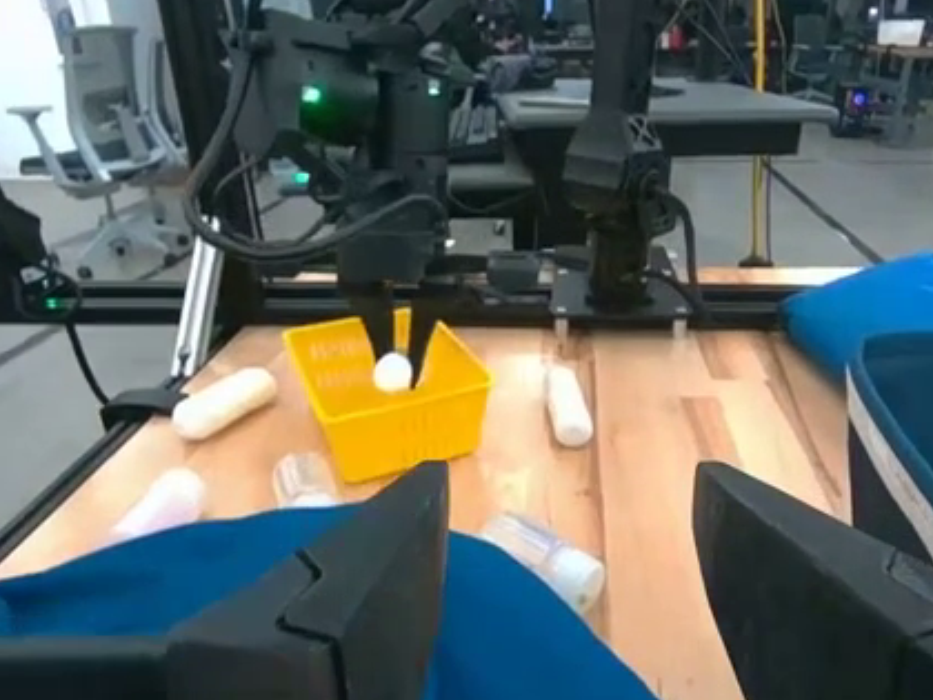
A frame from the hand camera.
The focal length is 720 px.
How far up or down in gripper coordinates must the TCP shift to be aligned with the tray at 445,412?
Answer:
down 13.5 cm
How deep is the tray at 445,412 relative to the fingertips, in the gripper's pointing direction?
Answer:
32.5 cm
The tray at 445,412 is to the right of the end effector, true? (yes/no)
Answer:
no
